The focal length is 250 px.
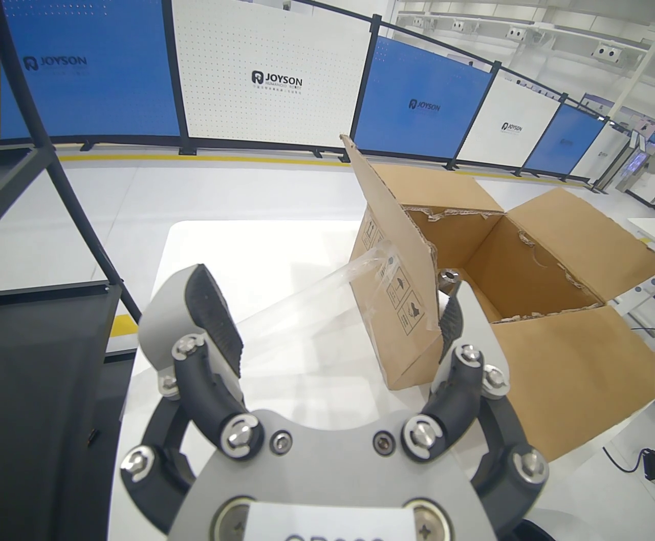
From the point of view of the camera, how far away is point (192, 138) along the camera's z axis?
2.009 meters

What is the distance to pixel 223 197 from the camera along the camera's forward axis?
170.8 cm

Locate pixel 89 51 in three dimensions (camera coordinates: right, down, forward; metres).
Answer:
(-1.590, -1.441, 1.400)

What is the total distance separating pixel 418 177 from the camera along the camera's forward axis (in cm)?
47.1

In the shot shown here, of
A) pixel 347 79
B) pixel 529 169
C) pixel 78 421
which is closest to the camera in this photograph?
pixel 78 421

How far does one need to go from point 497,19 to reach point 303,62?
333.4 centimetres

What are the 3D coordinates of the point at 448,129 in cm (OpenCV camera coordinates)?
(124.9, -152.4, 255.6)

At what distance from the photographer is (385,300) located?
34.2 centimetres

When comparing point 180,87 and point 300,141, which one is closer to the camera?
point 180,87

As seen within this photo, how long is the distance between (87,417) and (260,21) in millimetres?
2300

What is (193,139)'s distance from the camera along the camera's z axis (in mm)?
2016

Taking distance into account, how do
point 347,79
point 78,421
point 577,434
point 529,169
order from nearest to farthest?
1. point 577,434
2. point 78,421
3. point 347,79
4. point 529,169

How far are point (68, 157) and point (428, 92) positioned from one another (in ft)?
10.086

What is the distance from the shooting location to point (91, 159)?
175.3 centimetres

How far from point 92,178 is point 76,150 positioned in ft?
1.739

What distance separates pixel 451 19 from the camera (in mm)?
3078

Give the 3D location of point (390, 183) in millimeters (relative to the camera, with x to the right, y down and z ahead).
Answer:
(104, -157, 432)

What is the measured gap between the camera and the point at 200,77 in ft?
5.629

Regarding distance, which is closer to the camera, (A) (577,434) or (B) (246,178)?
(A) (577,434)

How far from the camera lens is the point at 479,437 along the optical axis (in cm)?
32.2

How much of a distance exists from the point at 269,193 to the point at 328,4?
1542mm

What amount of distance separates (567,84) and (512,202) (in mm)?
2652

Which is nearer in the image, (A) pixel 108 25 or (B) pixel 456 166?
(A) pixel 108 25
